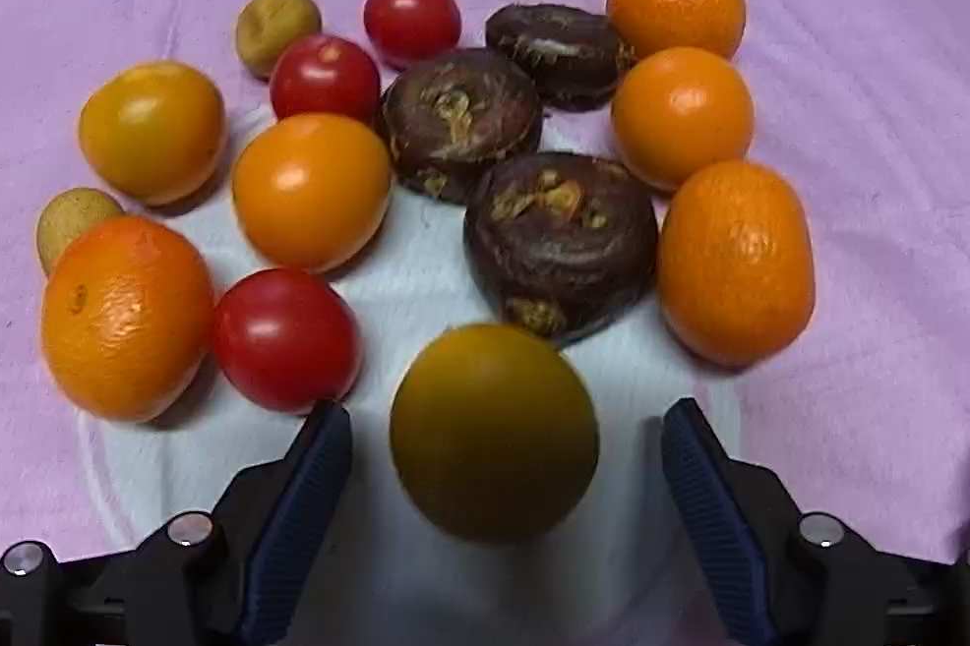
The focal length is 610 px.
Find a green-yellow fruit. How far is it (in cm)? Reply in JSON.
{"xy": [494, 440], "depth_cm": 9.4}
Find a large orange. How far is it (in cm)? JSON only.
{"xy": [128, 299], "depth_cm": 9.9}
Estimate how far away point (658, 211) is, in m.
0.156
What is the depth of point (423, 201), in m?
0.154
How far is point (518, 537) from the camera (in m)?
0.096
